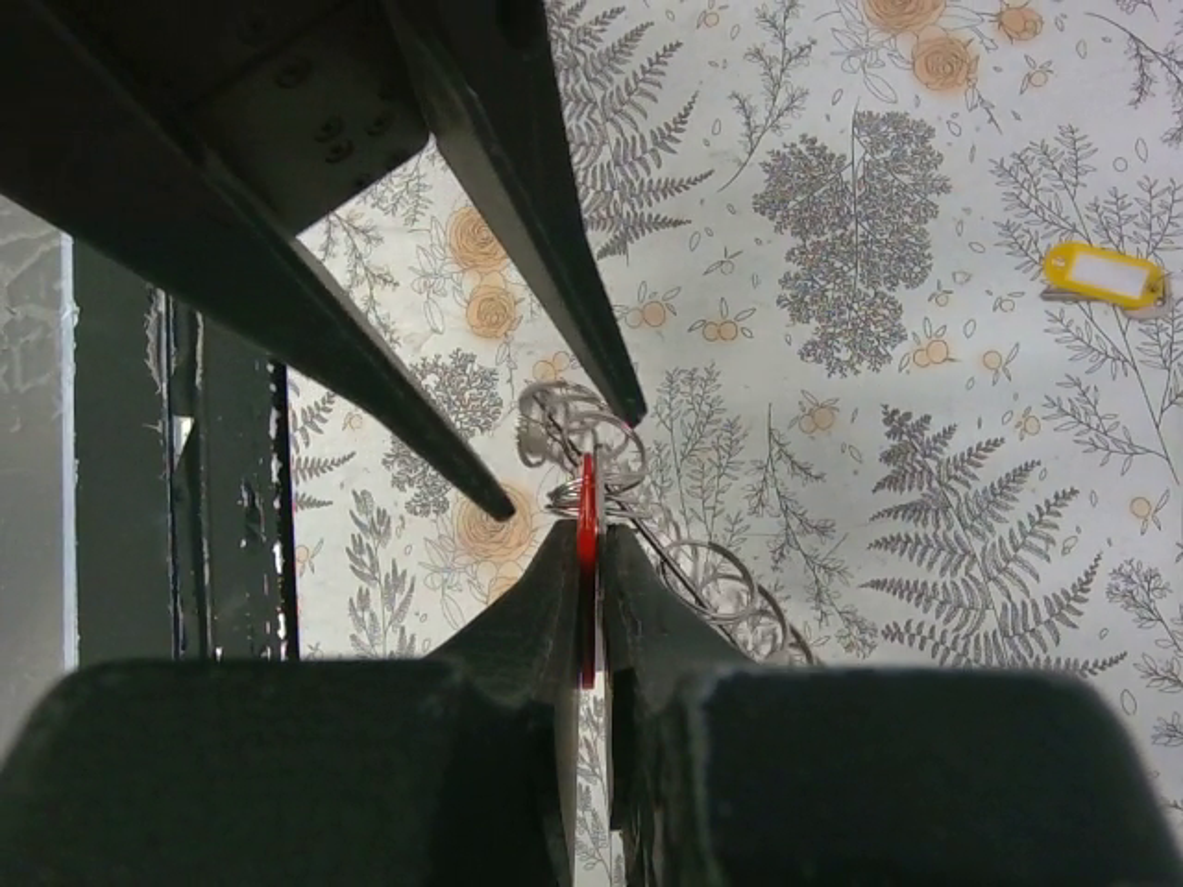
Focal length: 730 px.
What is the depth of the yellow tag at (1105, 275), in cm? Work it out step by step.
Actual span ≈ 2.3 cm
Endpoints: (1099, 300), (1112, 252)
Apparent span = √((1112 - 1099)² + (300 - 252)²) = 50 px
Depth = focal length × actual span / apparent span = 730 × 2.3 / 50 = 33.6 cm
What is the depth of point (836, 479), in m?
0.333
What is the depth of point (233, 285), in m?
0.106
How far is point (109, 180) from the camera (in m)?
0.090
